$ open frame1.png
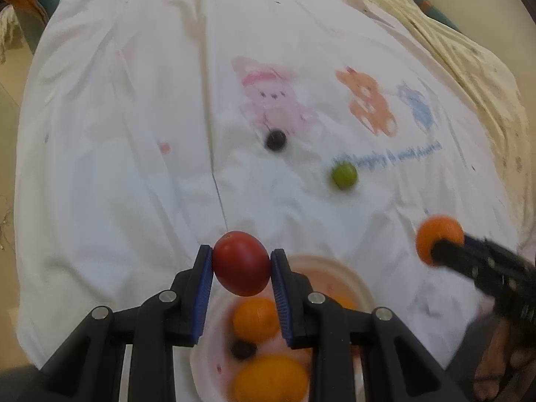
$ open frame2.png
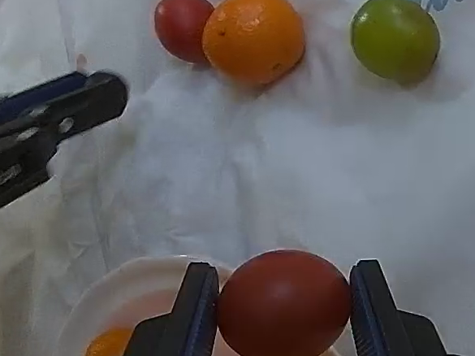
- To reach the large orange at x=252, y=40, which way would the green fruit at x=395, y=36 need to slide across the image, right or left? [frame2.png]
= left
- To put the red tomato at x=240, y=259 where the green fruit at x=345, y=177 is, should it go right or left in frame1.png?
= right
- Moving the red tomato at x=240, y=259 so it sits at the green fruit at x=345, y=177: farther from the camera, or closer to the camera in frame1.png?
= farther
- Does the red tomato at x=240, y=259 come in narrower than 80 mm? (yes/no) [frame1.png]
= yes
